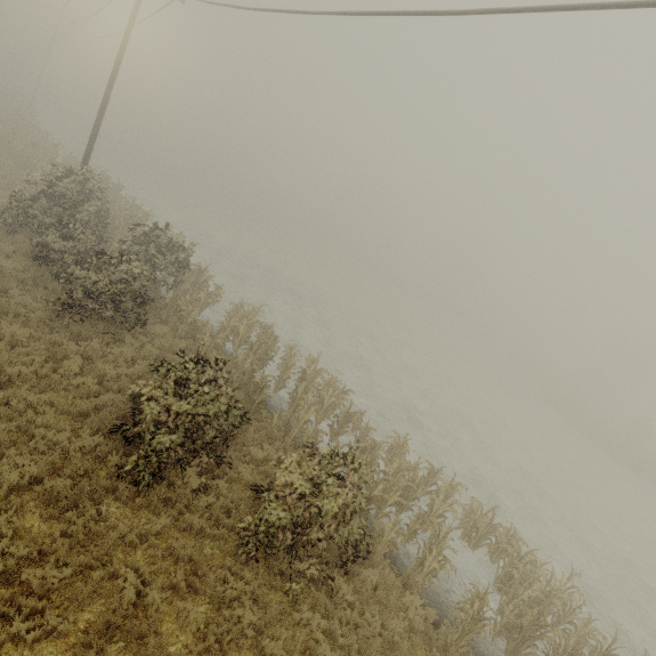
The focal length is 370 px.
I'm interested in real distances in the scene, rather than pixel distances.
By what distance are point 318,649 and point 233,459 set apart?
4612mm

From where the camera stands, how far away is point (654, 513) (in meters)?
24.1

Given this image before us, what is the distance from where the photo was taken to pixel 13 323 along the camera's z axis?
11.1m

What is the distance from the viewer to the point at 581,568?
46.6ft

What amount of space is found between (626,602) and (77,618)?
18.0 m

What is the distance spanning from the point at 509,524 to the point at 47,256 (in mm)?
21024

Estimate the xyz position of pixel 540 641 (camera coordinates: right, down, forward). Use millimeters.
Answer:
(5855, 8634, 9987)

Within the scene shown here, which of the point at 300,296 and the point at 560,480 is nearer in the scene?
the point at 560,480

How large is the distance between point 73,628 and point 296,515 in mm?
3863

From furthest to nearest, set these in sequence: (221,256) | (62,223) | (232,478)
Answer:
(221,256) → (62,223) → (232,478)

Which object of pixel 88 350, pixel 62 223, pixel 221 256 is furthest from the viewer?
pixel 221 256

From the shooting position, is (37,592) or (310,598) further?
(310,598)

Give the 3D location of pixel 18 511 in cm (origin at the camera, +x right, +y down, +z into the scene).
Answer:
(-549, 326, 666)

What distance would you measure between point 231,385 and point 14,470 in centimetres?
715

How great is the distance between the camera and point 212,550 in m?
7.90

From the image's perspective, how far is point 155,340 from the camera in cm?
1298

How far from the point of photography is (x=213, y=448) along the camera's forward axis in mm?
9681

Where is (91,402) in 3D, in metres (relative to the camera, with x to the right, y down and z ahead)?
(-5.98, 1.87, 9.42)

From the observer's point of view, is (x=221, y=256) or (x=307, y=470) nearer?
(x=307, y=470)
